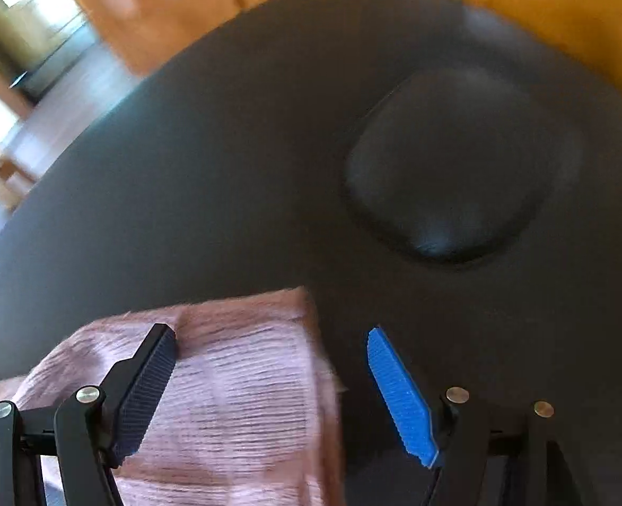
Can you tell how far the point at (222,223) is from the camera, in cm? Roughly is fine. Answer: 16 cm
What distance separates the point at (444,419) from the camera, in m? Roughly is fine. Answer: 0.07 m
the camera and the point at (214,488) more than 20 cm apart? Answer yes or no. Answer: no
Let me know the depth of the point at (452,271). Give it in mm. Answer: 128 mm
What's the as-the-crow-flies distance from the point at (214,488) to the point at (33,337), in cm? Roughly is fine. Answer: 16 cm
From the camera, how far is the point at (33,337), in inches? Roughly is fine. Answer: 6 in
